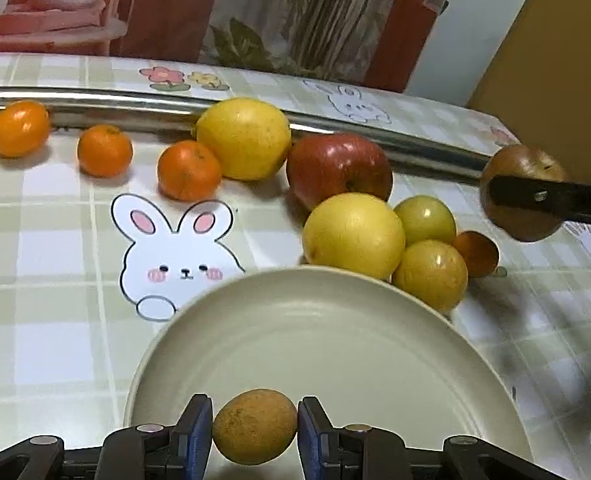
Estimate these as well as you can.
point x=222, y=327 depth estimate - 21.4 cm
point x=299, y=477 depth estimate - 18.2 cm
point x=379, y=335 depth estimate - 25.1 cm
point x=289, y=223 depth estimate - 30.8 cm
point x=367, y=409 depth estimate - 22.0 cm
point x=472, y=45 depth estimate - 117.7 cm
